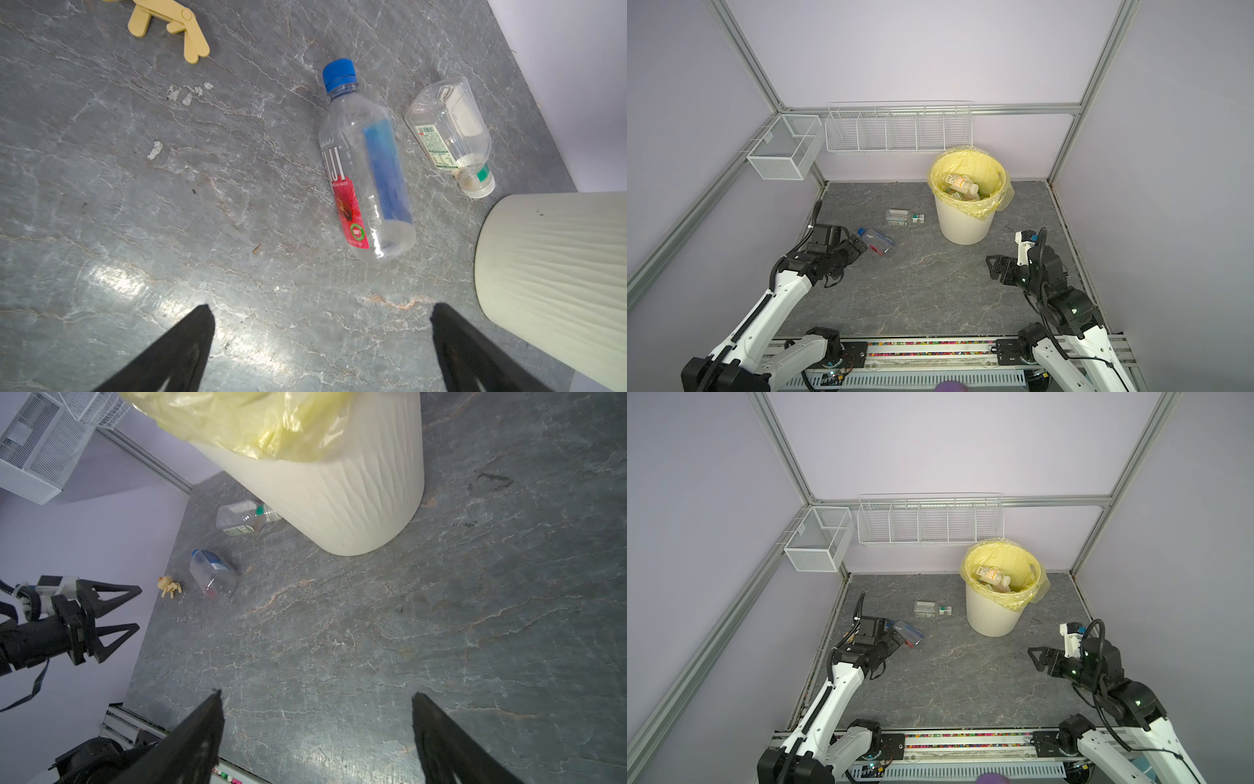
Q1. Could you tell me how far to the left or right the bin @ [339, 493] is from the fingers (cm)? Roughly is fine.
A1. right by 3

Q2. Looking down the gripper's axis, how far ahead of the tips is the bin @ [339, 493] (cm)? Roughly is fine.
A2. 19

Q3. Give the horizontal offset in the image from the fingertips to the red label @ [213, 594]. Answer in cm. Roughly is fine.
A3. left by 22

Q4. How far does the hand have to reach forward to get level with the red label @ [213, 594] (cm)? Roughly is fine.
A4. 36

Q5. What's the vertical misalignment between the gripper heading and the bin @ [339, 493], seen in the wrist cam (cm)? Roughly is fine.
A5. up by 6

